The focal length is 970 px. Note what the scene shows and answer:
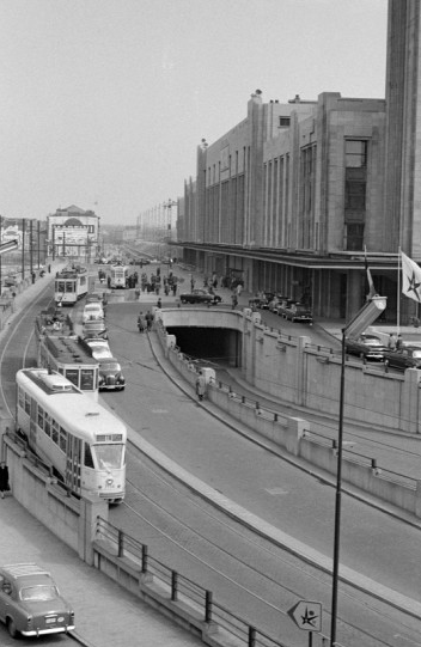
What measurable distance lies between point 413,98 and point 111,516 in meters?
53.0

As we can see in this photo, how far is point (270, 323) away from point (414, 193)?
14609 millimetres

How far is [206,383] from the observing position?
4993 centimetres

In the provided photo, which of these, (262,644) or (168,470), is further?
(168,470)

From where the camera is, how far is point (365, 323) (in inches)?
777

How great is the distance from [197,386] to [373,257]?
2836 cm

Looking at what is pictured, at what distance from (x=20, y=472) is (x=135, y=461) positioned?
5023 millimetres

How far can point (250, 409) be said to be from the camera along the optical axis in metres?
43.5

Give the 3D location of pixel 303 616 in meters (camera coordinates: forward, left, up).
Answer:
(16.20, -1.54, -4.87)

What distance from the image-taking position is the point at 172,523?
2868 centimetres

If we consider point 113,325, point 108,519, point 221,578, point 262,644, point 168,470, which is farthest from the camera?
point 113,325

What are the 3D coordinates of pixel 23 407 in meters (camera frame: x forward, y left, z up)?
(38.52, 7.43, -3.32)

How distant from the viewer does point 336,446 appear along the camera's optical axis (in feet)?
119

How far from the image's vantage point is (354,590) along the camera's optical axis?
23.9 meters

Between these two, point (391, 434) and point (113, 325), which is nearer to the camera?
point (391, 434)

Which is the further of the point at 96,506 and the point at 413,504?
the point at 413,504

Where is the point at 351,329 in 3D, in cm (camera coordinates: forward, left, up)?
(1960, -283, -12)

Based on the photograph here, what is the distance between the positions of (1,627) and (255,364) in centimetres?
5208

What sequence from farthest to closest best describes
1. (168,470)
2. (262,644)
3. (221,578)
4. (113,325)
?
(113,325)
(168,470)
(221,578)
(262,644)

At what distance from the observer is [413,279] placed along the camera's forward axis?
53.8m

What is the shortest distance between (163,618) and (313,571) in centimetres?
533

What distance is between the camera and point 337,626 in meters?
21.5

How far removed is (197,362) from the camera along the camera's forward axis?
7945 cm
